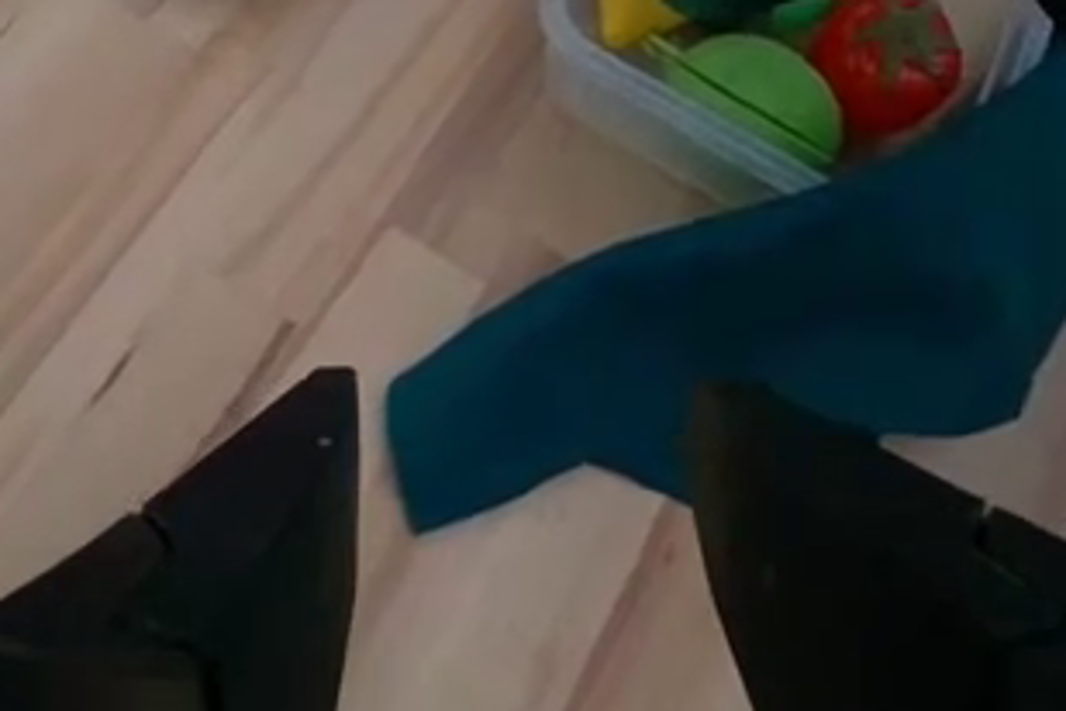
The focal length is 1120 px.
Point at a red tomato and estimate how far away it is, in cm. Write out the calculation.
Position in the image: (884, 60)
Edge pixels: (832, 88), (949, 29)
Apparent size = sqrt((949 - 832)**2 + (88 - 29)**2) = 131 px
True size ~ 4.9 cm
Distance from the camera = focal length * true size / apparent size = 1120 * 4.9 / 131 = 41.9 cm
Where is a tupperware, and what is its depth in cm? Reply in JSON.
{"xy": [608, 74], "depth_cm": 37.2}
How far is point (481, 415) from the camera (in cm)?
38.1
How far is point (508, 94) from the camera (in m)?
0.441
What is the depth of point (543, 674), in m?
0.370
